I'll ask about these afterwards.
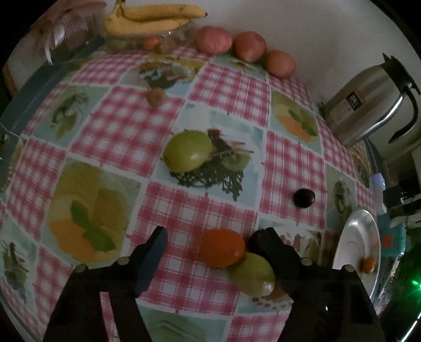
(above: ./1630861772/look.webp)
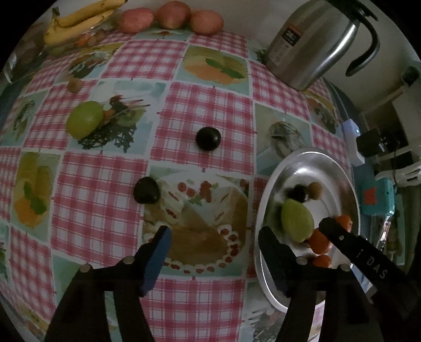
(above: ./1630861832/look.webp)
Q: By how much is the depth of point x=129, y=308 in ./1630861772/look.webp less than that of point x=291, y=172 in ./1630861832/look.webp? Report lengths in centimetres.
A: 15.4 cm.
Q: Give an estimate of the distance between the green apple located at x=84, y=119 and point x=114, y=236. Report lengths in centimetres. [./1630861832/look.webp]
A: 13.1 cm.
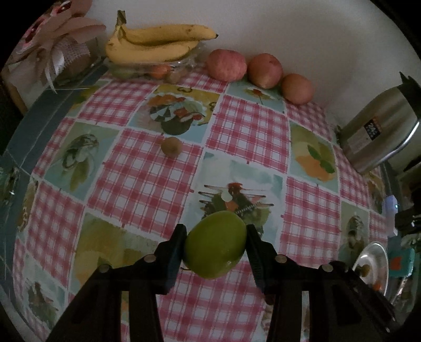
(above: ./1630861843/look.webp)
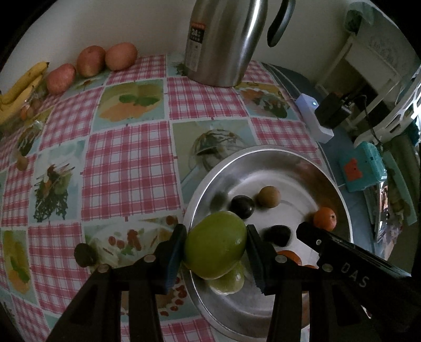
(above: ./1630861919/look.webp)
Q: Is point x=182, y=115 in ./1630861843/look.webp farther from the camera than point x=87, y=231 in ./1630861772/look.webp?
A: Yep.
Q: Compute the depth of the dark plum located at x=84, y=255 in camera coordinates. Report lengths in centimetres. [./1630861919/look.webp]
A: 11.2 cm.
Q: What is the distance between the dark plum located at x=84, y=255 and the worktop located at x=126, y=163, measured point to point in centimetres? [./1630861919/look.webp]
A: 11.5 cm.
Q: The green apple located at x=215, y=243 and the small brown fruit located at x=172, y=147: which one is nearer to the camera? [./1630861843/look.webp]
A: The green apple.
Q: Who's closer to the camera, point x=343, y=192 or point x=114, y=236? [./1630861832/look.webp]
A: Point x=114, y=236.
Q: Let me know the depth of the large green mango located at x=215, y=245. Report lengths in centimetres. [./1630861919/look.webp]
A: 9.1 cm.
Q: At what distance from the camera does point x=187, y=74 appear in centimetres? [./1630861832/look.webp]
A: 19.8 cm.
